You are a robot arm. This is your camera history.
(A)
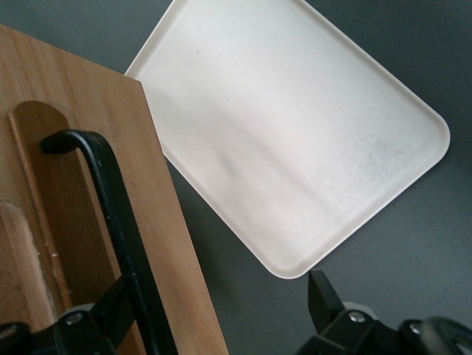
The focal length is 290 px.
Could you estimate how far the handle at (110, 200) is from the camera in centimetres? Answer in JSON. {"estimate_cm": 11.7}
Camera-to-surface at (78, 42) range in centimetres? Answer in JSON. {"estimate_cm": 45.8}
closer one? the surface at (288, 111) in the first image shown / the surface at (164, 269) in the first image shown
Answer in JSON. {"estimate": "surface at (164, 269) in the first image shown"}
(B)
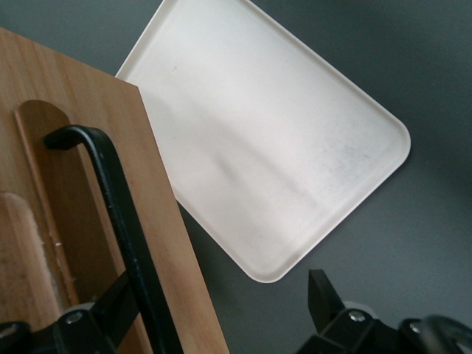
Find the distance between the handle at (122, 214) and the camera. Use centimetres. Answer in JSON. {"estimate_cm": 12.2}
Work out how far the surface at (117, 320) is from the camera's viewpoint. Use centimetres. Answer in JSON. {"estimate_cm": 11.4}
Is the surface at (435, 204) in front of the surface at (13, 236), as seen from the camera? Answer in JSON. {"estimate": false}
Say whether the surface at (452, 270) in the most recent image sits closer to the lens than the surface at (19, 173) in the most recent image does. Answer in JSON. {"estimate": false}
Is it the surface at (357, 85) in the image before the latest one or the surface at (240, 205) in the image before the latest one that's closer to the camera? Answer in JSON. {"estimate": "surface at (357, 85) in the image before the latest one"}
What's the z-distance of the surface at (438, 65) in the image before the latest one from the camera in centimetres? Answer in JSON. {"estimate_cm": 30.1}
